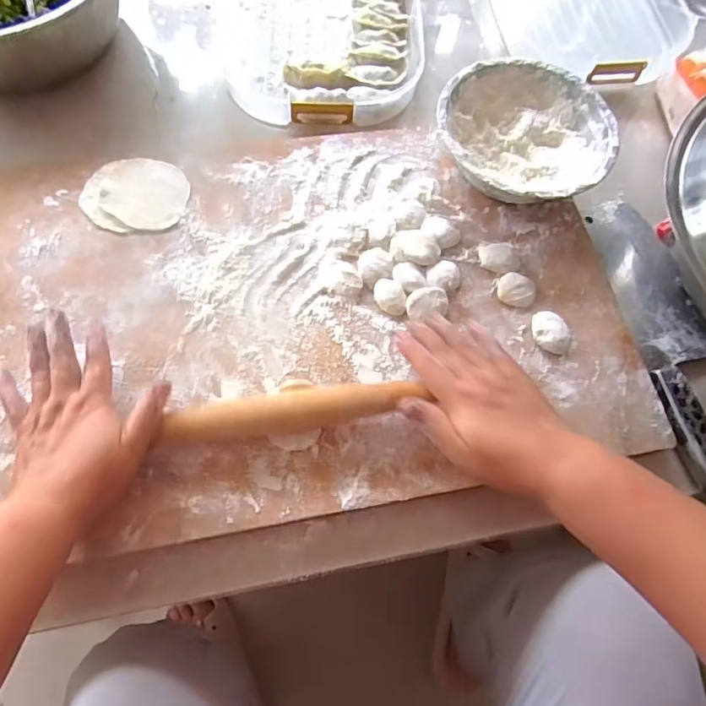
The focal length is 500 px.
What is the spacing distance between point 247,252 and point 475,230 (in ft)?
0.697

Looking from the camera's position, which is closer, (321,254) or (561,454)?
(561,454)

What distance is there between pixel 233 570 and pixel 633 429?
1.102 feet

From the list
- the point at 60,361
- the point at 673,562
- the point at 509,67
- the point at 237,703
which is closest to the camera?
the point at 673,562

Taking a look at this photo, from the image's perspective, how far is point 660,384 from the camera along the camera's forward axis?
0.432 m

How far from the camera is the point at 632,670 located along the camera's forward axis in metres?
0.359

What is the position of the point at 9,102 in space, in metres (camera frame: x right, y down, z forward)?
(-0.360, -0.263, 0.529)

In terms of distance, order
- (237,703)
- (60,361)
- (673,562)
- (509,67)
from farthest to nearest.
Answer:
(509,67), (237,703), (60,361), (673,562)

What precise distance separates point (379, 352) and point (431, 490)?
118 millimetres

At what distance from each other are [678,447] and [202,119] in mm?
555

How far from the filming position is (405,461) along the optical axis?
0.393 meters

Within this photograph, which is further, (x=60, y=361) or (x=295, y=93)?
(x=295, y=93)

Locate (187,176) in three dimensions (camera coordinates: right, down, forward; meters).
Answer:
(-0.156, -0.165, 0.474)

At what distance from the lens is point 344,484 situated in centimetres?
38.3

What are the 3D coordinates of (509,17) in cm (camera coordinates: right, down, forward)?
(19.2, -41.2, 62.0)

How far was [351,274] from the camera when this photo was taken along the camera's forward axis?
17.24 inches

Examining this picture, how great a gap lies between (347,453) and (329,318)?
4.56 inches

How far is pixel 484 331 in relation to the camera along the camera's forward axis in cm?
39.0

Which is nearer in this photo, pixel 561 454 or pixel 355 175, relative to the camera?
pixel 561 454

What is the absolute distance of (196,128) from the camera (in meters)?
0.534

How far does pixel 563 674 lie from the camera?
15.09 inches

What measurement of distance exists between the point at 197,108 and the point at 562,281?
41.6 centimetres

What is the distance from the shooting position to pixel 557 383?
423 mm
